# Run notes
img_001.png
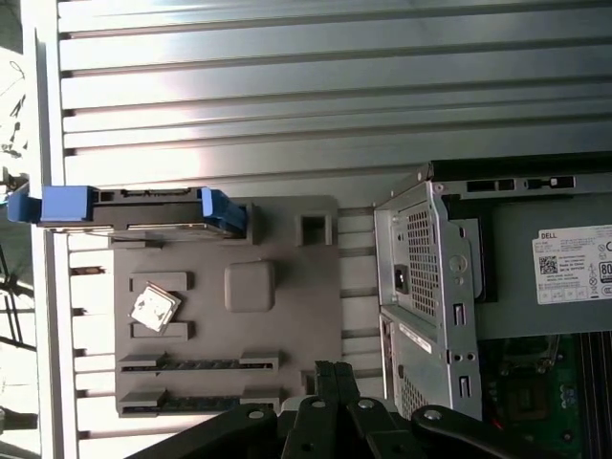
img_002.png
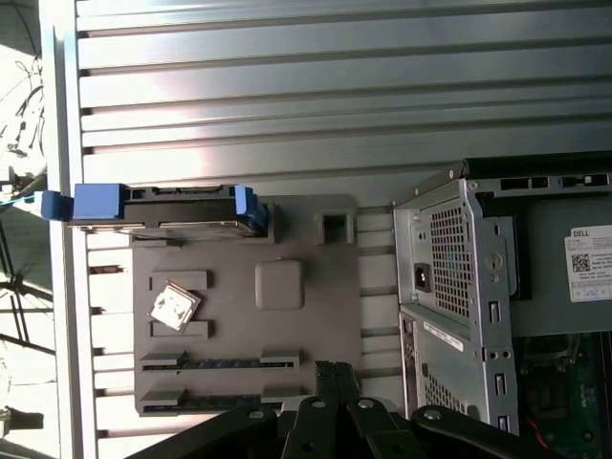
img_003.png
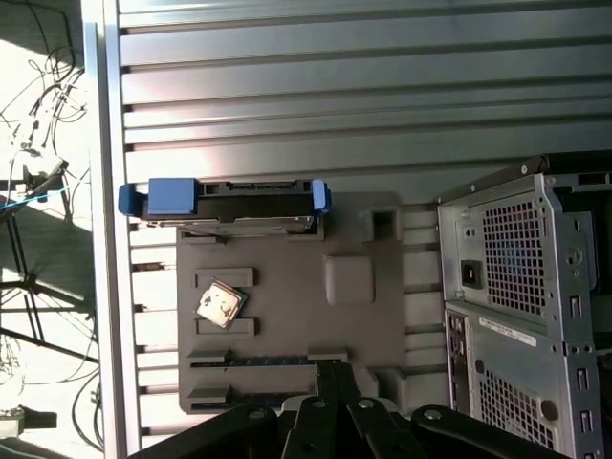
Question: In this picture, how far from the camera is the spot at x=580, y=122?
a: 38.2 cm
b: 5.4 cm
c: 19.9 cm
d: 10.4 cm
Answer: a

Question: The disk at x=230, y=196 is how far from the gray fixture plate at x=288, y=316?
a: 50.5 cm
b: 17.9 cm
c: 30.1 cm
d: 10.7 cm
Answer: b

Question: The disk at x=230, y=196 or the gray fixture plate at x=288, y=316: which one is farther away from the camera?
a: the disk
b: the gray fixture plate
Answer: b

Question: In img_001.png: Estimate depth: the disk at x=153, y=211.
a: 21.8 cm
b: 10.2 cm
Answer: a

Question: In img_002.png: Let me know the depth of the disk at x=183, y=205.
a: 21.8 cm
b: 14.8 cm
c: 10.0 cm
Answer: a

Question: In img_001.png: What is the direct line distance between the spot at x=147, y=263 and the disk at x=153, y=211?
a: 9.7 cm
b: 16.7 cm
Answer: b

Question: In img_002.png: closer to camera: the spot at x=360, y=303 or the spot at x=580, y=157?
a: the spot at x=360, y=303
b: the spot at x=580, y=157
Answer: b

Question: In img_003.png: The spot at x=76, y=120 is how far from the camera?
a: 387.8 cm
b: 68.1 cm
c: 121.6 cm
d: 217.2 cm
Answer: c

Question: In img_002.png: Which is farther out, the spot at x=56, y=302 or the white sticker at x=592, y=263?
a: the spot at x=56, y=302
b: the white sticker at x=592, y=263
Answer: a

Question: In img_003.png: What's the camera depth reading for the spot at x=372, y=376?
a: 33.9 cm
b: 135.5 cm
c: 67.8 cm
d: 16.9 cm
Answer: a

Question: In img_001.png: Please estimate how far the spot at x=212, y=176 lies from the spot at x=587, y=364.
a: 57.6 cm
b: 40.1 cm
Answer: b

